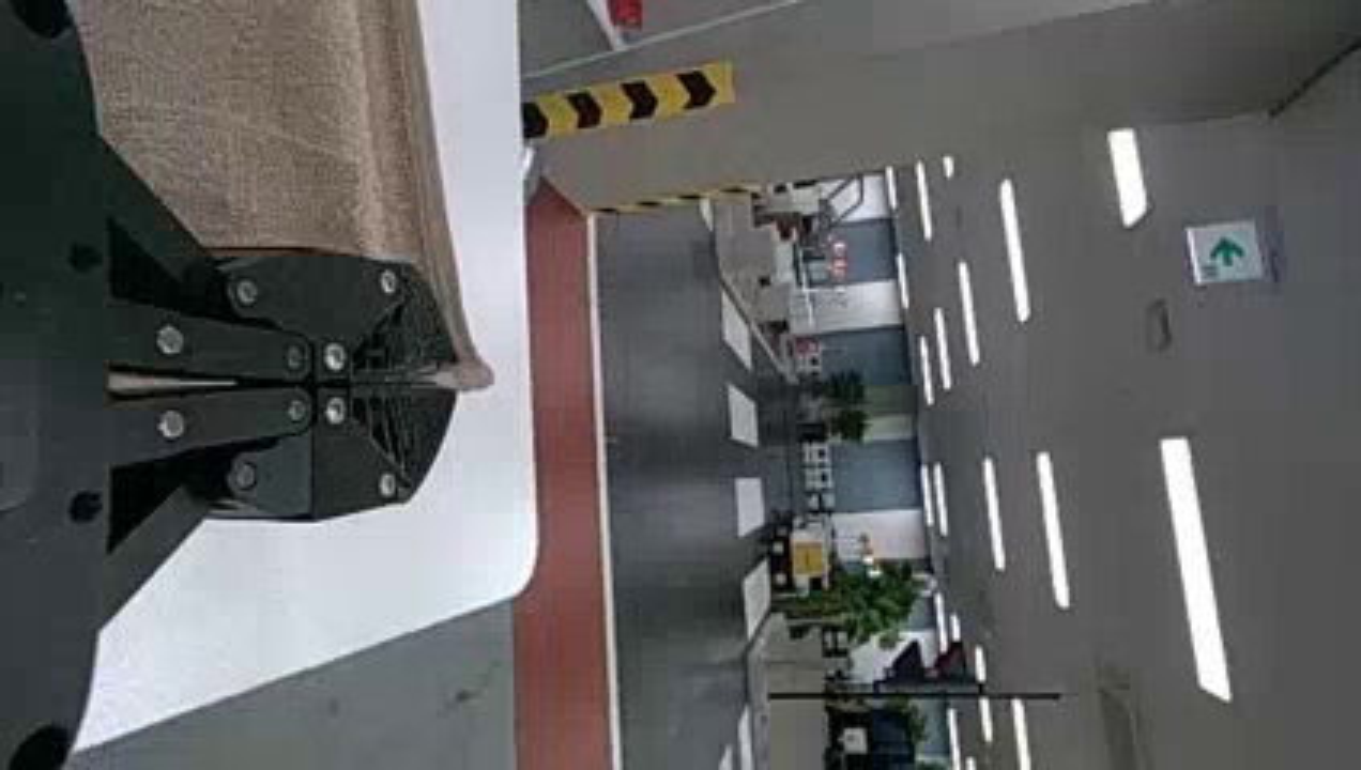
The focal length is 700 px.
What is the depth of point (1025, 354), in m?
6.246
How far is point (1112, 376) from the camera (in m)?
4.262
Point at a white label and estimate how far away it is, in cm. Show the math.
Location: (1227, 245)
Opposite edges: (1223, 223), (1228, 280)
Apparent span = √((1228 − 1223)² + (280 − 223)²) = 57 px
Actual span ≈ 22.2 cm
Distance = focal length × actual span ÷ apparent span = 700 × 22.2 ÷ 57 = 272.6 cm
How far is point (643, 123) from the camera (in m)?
2.357
